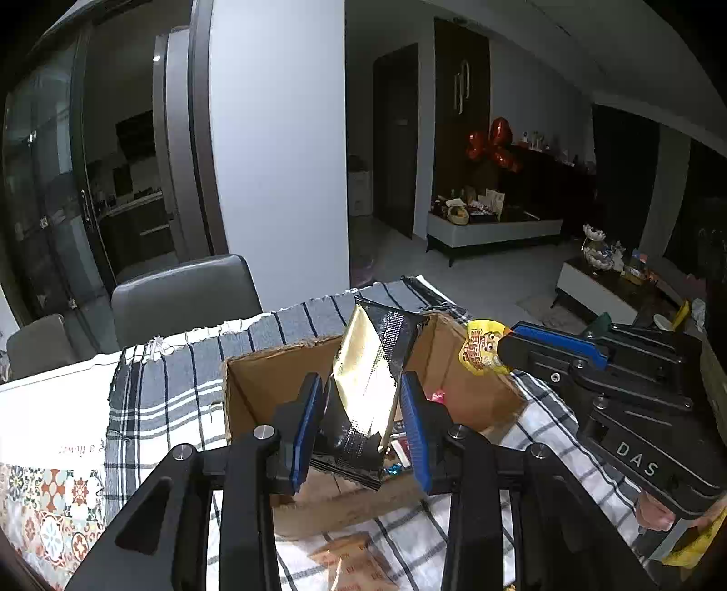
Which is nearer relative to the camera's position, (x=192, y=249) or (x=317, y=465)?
(x=317, y=465)

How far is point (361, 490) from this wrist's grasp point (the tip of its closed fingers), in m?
0.081

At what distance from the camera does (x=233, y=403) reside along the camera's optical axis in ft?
0.710

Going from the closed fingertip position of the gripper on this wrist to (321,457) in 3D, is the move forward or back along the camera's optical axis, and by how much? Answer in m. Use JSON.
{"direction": "back", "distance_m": 0.027}

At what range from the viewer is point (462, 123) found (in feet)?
6.434

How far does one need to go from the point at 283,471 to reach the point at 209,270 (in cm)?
58.0

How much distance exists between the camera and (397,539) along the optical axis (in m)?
0.221

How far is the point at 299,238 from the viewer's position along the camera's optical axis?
130.6cm

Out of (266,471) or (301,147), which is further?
(301,147)

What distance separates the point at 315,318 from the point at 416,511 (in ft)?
1.283

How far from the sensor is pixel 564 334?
0.120m

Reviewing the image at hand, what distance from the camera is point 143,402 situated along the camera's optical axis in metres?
0.349

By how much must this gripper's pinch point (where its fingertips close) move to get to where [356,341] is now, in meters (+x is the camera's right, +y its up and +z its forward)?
(-0.002, 0.020, 0.000)

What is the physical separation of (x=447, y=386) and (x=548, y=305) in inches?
79.40

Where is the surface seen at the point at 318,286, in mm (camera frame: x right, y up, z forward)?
(-228, 126, 1503)

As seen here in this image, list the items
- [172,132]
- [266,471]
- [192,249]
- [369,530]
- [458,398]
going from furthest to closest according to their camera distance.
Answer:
[192,249] > [172,132] > [458,398] > [369,530] > [266,471]

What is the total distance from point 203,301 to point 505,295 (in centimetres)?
201.1

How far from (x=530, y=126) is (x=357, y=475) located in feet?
11.687

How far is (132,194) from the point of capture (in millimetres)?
2302

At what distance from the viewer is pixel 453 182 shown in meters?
2.283

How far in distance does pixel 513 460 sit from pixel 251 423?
25.6cm

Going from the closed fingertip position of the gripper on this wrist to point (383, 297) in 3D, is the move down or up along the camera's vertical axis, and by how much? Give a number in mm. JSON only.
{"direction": "up", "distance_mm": 61}

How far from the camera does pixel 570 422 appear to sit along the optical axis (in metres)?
0.314

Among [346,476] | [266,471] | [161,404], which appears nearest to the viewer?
[266,471]

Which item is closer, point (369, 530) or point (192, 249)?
point (369, 530)

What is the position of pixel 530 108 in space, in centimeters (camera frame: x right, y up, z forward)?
(191.0, 225.1, 208.5)

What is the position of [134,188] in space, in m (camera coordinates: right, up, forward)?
(-2.728, 1.457, 2.313)
